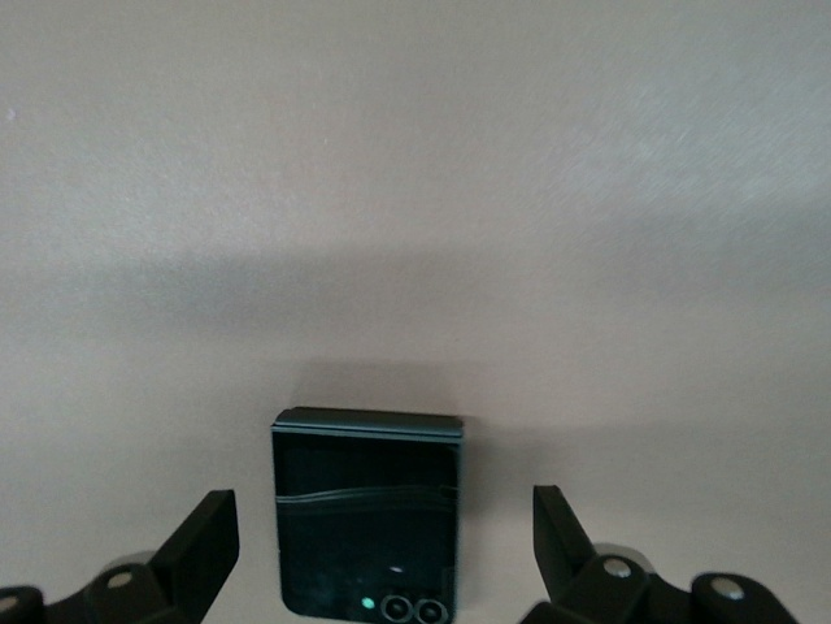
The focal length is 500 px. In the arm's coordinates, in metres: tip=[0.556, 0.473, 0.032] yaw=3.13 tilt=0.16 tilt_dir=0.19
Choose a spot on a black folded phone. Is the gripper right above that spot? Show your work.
Black folded phone: pixel (368, 514)
Spot straight below the gripper: (397, 468)
Error right in the image ≈ -0.012 m
Error up in the image ≈ -0.020 m
Image right, in the arm's axes = (cos(yaw), sin(yaw)) = (cos(3.13), sin(3.13)) = (-1.000, 0.012)
Image up, in the arm's axes = (-sin(yaw), cos(yaw)) = (-0.012, -1.000)
Move = error right × image right + error up × image up = -0.012 × (-1.000, 0.012) + (-0.020) × (-0.012, -1.000) = (0.012, 0.020) m
New position = tip + move = (0.556, 0.473) + (0.012, 0.020) = (0.568, 0.493) m
Length of the move = √(0.012² + 0.020²) = 0.023 m
Lined up (within 0.02 m)? 0.023 ≥ 0.02, so no
